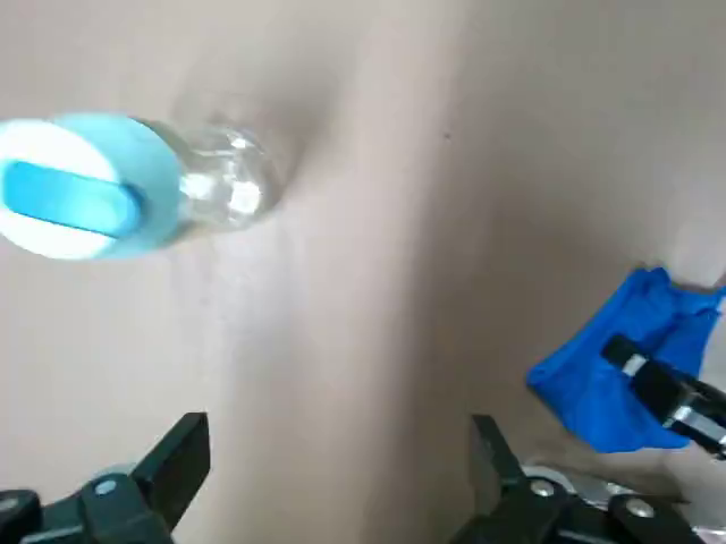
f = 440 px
Please report the up or down distance, in the wrist camera image, between the gripper's pointing line and the light-blue cap at column 83, row 186. Use cm. -> Moving 8.4 centimeters up aligns it.
Where along the depth axis is the light-blue cap at column 83, row 186, counting from the camera in cm? -> About 16.7 centimeters from the camera.
Sideways adjustment for the light-blue cap at column 83, row 186 in cm? -> That's 10.0 centimeters left.
